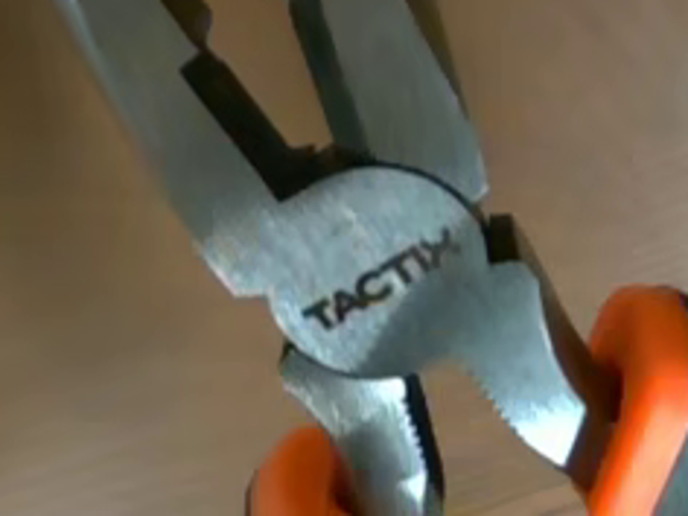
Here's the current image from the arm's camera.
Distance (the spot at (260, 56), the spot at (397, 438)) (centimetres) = 8.9
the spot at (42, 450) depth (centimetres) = 18.6
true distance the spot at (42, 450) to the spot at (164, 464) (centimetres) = 2.5
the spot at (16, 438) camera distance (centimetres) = 18.5
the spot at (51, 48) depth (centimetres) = 15.4
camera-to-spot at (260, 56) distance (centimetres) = 15.0
